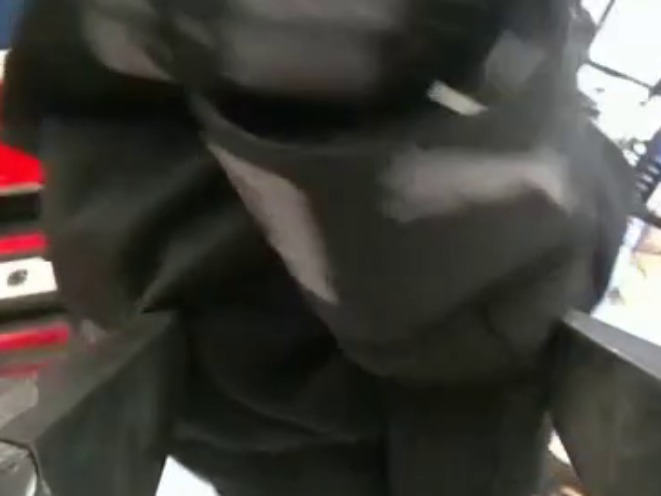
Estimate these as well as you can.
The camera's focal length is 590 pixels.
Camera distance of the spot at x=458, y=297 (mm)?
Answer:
Around 86 mm
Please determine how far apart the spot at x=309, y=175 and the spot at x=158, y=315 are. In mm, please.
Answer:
Around 40 mm
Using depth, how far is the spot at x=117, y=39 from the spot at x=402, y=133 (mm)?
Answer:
Around 41 mm
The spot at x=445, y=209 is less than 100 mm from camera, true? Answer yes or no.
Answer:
Yes
